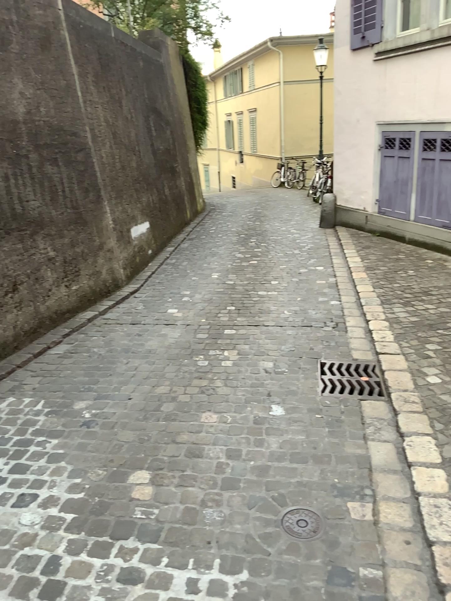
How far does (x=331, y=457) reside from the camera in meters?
2.36

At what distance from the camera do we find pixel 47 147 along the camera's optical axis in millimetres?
4145

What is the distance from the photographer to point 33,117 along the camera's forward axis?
3990 mm

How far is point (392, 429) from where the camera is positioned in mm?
2547

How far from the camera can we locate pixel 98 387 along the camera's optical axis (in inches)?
123

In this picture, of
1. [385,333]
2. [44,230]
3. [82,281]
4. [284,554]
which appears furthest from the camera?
[82,281]

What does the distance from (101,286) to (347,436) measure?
10.1 ft

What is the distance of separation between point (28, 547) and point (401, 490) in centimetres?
151

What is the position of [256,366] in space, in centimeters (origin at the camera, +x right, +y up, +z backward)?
(20, -45, -335)

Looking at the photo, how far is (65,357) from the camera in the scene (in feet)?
11.8

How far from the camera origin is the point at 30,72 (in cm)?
400

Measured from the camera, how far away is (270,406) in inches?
112

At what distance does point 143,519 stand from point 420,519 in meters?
1.08

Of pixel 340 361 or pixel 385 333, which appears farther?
pixel 385 333

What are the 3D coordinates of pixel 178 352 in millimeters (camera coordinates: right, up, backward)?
(-347, -387, -3615)

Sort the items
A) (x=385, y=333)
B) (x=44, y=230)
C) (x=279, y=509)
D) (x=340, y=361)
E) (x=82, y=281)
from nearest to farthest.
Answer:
(x=279, y=509) < (x=340, y=361) < (x=385, y=333) < (x=44, y=230) < (x=82, y=281)

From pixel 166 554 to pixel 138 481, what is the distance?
0.45 metres

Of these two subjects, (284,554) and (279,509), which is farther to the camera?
(279,509)

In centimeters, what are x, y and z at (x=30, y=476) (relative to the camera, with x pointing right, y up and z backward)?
(-90, -82, -229)

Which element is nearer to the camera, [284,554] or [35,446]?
[284,554]

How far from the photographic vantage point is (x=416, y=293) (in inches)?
184

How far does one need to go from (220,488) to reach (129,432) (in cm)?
67

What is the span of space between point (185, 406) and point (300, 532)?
3.68 ft
